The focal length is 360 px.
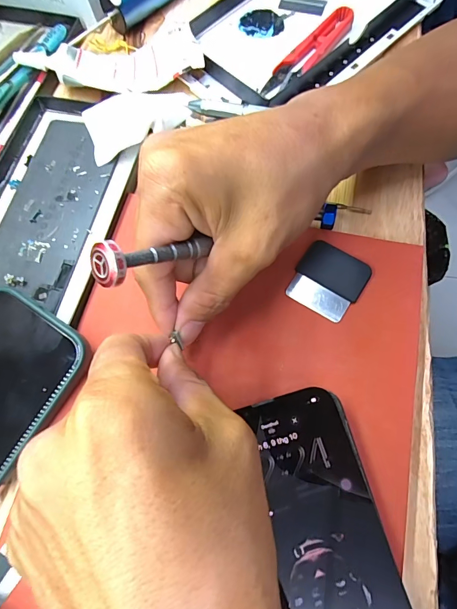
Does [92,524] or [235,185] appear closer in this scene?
[92,524]

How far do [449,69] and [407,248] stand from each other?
0.319ft

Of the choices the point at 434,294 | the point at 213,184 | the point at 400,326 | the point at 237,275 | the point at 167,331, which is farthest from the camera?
the point at 434,294

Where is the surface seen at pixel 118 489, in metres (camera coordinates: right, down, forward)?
(-0.029, 0.049, 0.097)

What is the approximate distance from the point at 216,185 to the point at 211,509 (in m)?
0.11

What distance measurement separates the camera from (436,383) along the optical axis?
0.33 m

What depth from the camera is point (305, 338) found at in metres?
0.21

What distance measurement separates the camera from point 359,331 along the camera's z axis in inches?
8.27

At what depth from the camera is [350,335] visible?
0.21 meters

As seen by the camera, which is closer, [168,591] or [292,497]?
[168,591]

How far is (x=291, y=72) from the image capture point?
26.8 cm

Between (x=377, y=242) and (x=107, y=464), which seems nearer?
(x=107, y=464)

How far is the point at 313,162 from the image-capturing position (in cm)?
15.4

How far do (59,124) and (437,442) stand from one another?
1.310ft

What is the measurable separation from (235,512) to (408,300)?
0.532ft

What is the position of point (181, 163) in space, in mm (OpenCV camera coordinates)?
(-18, -54, 137)

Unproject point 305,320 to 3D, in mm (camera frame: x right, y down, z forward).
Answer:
(45, 9, 214)

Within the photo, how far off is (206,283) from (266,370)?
2.63 inches

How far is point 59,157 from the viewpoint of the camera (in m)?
0.26

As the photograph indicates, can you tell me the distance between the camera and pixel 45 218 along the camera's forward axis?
249 millimetres

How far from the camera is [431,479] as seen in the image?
0.627 ft

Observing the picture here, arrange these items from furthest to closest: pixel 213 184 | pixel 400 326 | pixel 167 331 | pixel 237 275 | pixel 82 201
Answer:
pixel 82 201 → pixel 400 326 → pixel 167 331 → pixel 237 275 → pixel 213 184

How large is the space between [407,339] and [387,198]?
0.10m
